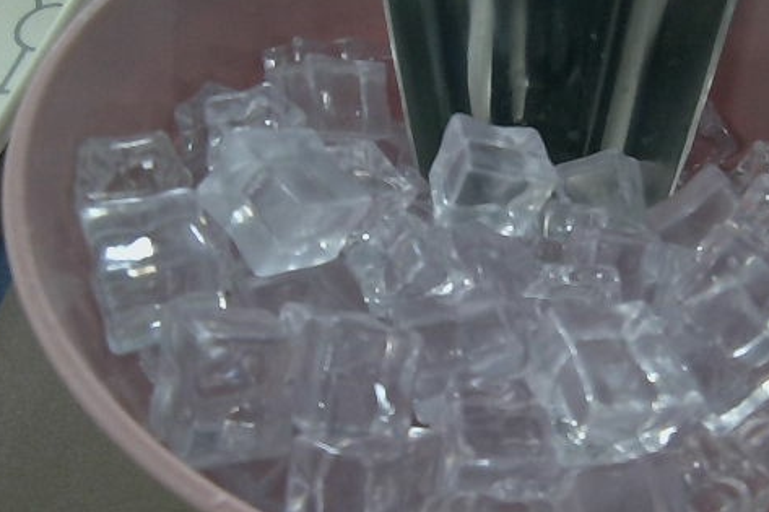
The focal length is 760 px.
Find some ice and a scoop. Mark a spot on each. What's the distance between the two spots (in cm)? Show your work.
Ice: at (280, 192), depth ~ 17.3 cm
Scoop: at (573, 21), depth ~ 19.4 cm
Difference across the image ~ 8.3 cm
Depth difference = 19.4 - 17.3 = 2.1 cm
Total distance = sqrt(difference across the image**2 + depth difference**2) = sqrt(8.3**2 + 2.1**2) = 8.6 cm
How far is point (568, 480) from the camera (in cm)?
15.2
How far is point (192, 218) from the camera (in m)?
0.17
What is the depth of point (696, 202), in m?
0.20
